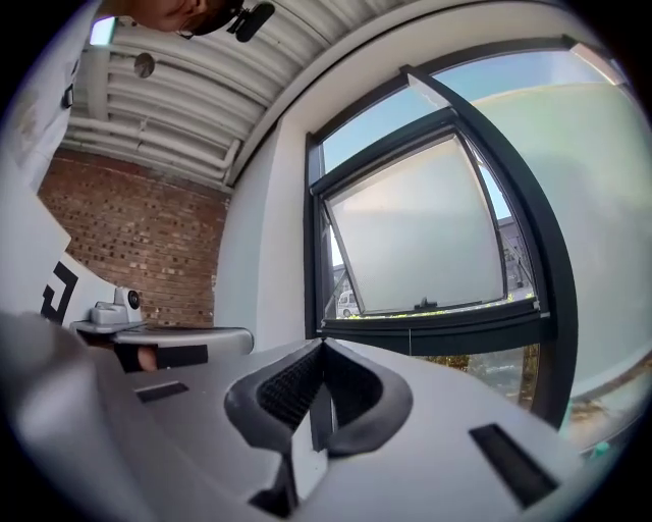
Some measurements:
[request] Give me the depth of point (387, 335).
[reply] Roughly 47.0 centimeters.
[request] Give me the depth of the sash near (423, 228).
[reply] Roughly 66.4 centimeters.
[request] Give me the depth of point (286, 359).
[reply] Roughly 7.4 centimeters.
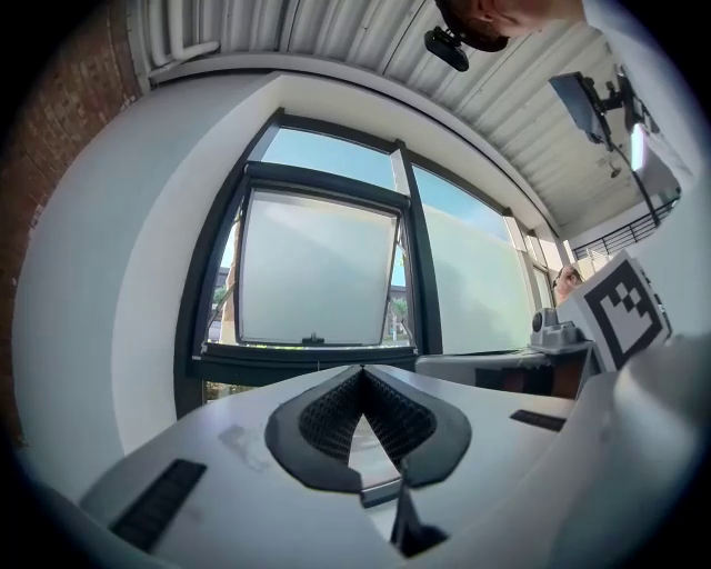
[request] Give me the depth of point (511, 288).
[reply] Roughly 117.4 centimeters.
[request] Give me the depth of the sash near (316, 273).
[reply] Roughly 84.5 centimeters.
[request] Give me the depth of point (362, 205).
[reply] Roughly 80.4 centimeters.
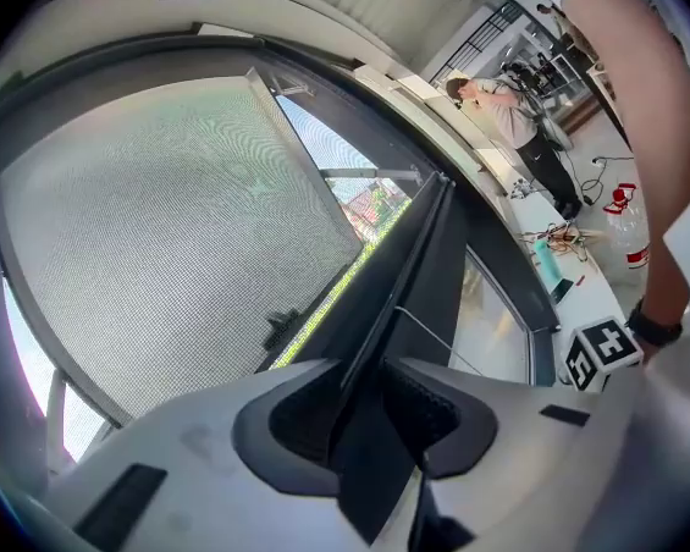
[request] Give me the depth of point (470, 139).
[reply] Roughly 189.5 centimeters.
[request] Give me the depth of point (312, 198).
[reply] Roughly 56.8 centimeters.
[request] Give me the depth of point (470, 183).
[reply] Roughly 36.7 centimeters.
